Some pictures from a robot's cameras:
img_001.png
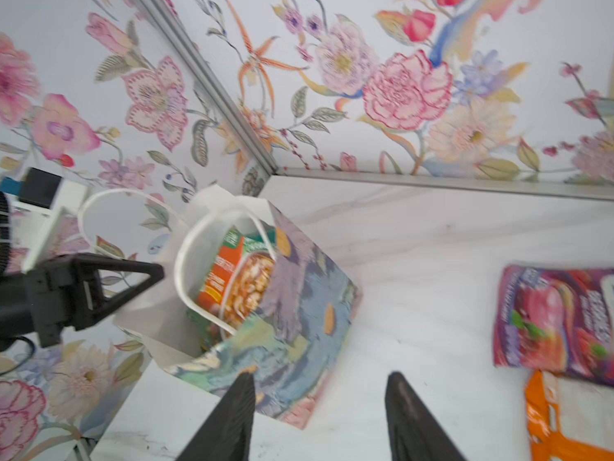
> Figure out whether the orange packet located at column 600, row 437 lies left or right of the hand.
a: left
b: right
b
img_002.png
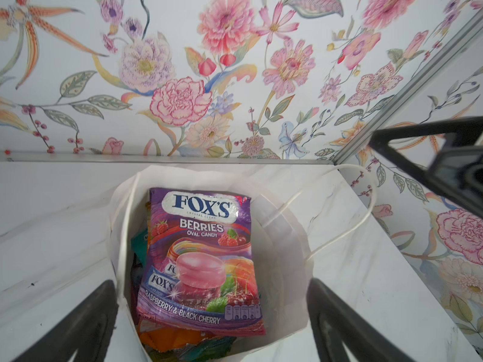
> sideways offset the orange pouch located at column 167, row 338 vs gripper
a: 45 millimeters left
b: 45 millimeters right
a
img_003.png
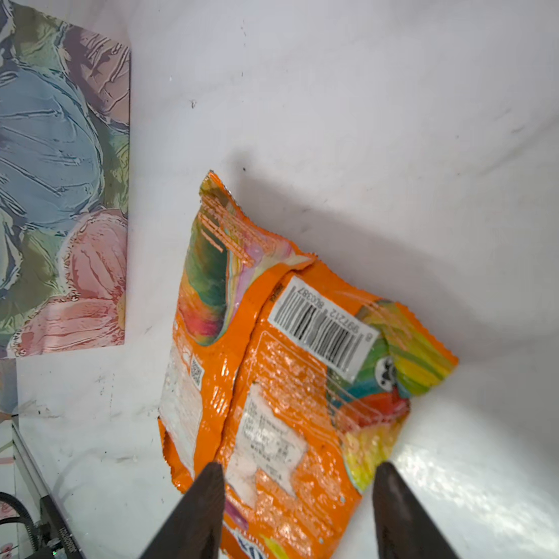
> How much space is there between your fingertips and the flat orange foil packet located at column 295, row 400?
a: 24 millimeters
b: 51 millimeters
a
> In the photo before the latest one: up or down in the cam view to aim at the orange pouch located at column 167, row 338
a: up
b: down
b
